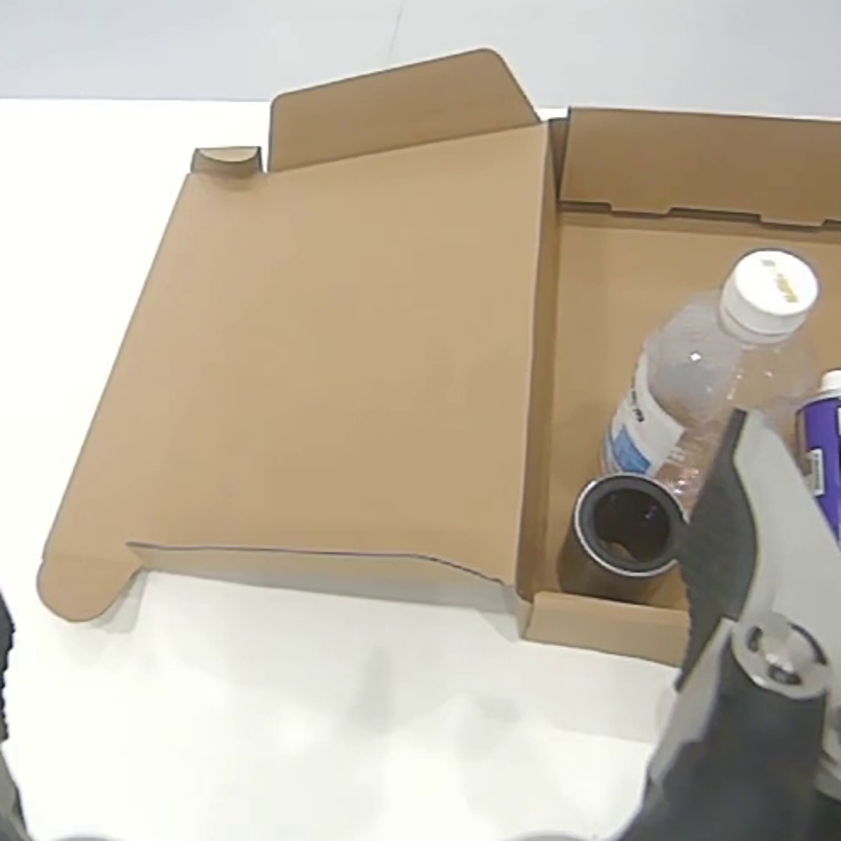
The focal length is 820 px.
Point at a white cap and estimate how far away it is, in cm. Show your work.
Pixel: (773, 287)
Endpoints: (739, 333), (796, 257)
Apparent size = √((796 − 739)² + (333 − 257)²) = 95 px
Physical size ≈ 3.5 cm
Distance = focal length × physical size ÷ apparent size = 820 × 3.5 ÷ 95 = 30.2 cm
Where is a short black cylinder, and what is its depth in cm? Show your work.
Pixel: (622, 542)
Endpoints: (609, 597), (636, 476)
Apparent size = √((636 − 609)² + (597 − 476)²) = 124 px
Physical size ≈ 5.6 cm
Distance = focal length × physical size ÷ apparent size = 820 × 5.6 ÷ 124 = 37.0 cm
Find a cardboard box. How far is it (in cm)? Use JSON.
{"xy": [388, 332], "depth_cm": 47.2}
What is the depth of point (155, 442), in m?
0.49
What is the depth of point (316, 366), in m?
0.48
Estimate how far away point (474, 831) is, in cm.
37.4
